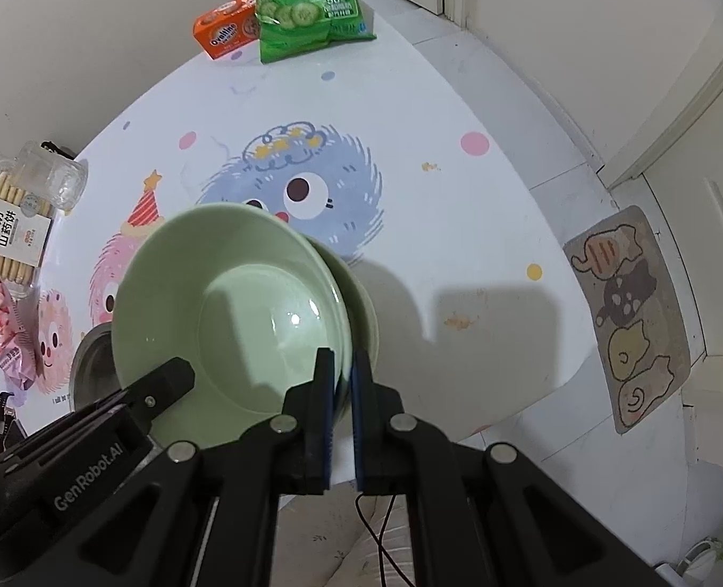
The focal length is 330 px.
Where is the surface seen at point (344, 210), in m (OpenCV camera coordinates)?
(-0.014, -0.067, 0.258)

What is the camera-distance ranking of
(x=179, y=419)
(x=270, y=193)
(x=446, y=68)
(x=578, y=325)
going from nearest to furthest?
(x=179, y=419), (x=578, y=325), (x=270, y=193), (x=446, y=68)

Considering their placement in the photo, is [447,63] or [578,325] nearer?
[578,325]

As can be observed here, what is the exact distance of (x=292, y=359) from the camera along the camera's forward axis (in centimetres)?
16.7

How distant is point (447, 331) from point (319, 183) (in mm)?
160

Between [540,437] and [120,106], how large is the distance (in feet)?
5.729

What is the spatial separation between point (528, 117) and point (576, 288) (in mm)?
1063

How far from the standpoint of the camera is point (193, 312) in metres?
0.163

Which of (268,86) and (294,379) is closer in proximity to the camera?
(294,379)

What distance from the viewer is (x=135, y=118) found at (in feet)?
1.088

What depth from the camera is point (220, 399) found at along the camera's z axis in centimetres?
16.6

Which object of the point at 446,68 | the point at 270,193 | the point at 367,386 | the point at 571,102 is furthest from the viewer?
the point at 446,68

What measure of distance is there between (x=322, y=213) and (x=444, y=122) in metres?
0.136

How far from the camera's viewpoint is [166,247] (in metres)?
0.134

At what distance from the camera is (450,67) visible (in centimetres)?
103.5

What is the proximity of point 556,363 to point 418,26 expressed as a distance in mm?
1530

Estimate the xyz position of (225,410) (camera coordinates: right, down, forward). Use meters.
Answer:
(-0.074, 0.066, 0.163)

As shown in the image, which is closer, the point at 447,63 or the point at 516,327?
the point at 516,327

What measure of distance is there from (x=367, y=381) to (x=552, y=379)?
18.8 centimetres

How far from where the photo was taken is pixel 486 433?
2.797 feet

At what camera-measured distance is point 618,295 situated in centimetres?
82.3

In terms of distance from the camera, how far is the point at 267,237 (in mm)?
141

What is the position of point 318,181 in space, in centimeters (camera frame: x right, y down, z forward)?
(-3.6, -9.5, 26.5)
